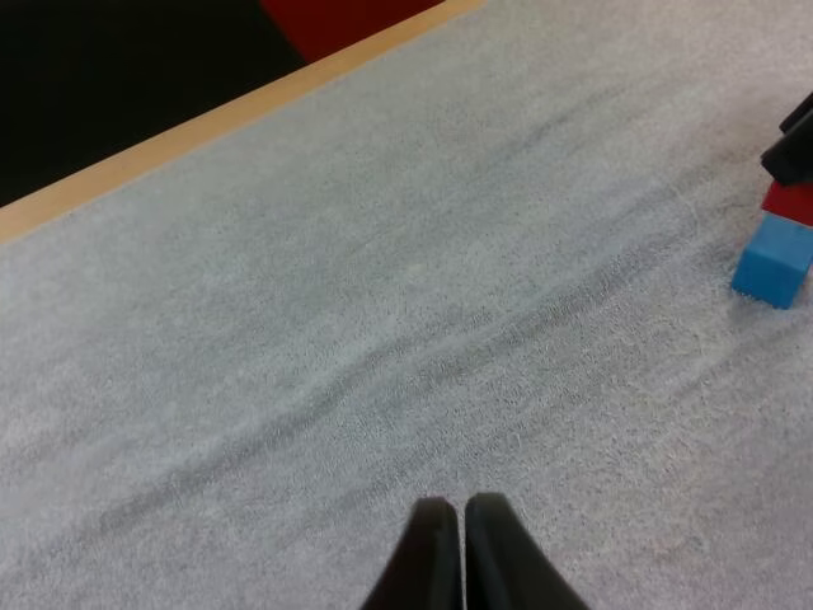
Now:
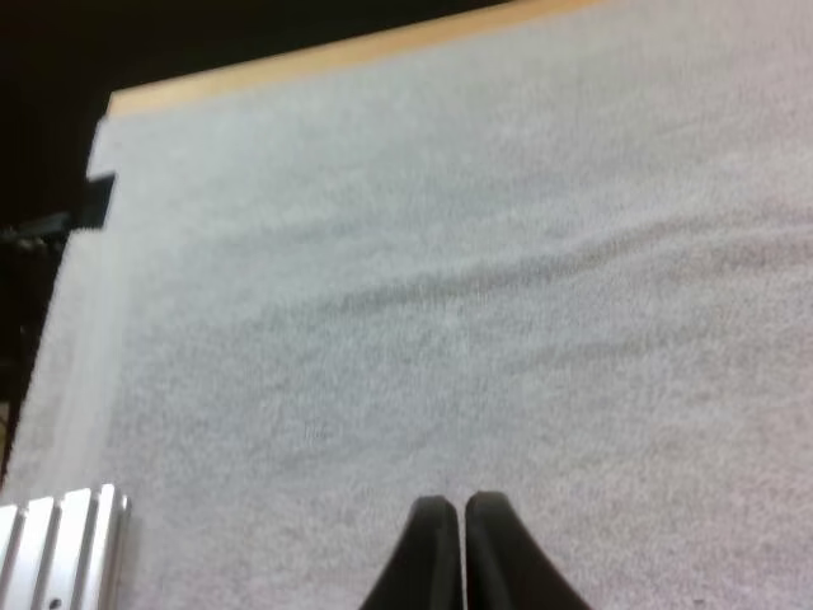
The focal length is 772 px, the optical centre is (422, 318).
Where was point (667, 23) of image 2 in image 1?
[324, 132]
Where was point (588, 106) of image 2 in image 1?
[278, 237]
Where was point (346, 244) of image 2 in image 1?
[82, 454]
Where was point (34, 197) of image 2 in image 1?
out of view
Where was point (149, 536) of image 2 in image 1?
out of view
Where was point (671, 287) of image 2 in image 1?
[395, 415]
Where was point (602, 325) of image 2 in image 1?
[350, 471]
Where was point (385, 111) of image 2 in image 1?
[78, 283]
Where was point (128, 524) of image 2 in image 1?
out of view
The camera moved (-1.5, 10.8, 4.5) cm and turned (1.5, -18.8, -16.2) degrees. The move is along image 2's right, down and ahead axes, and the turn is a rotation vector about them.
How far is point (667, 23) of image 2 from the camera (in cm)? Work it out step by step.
Match in image 1: (324, 132)
Lens distortion: small
With the camera's turn undone = (324, 132) rotated by (-1.5, 18.8, 16.2) degrees = (631, 165)
Parallax in y = 165 - 23 = 142 px
Pixels from centre = 165 - 318 = -153 px
Depth = (focal length * move down - pixels from centre * move ahead) / parallax = (772 * 10.8 - (-153) * 4.5) / 142 = (8337.6 - (-688.5)) / 142 = 9026.1 / 142 = 63.6 cm
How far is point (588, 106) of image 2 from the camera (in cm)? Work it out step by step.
Match in image 1: (278, 237)
Lens distortion: small
With the camera's turn undone = (278, 237) rotated by (-1.5, 18.8, 16.2) degrees = (556, 256)
Parallax in y = 256 - 106 = 150 px
Pixels from centre = 256 - 318 = -62 px
Depth = (focal length * move down - pixels from centre * move ahead) / parallax = (772 * 10.8 - (-62) * 4.5) / 150 = (8337.6 - (-279)) / 150 = 8616.6 / 150 = 57.4 cm
